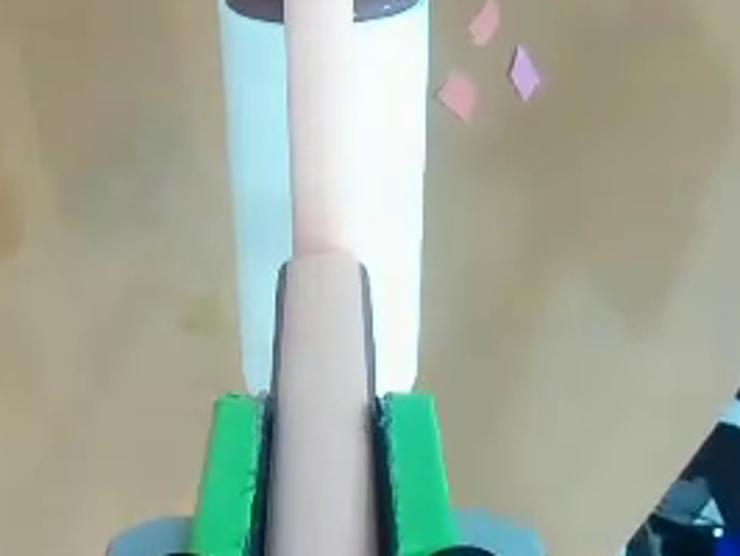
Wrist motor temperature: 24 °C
**Is the camera more than 3in away from the spot at (321, 132)? Yes or no?**
yes

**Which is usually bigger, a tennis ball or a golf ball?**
A tennis ball

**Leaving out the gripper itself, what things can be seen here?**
A long pale beige piece, a white and pale blue object with a dark end, a few small pink and purple scraps, a tan surface, and something dark in the lower right corner.

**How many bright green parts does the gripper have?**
Two

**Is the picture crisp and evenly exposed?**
No, it is rather soft and blurry, and the palest areas are overexposed.

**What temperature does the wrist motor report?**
24 °C

**Find the depth of the spot at pixel (315, 415). (in inches) Tell me briefly.**
Looks like 5.7in.

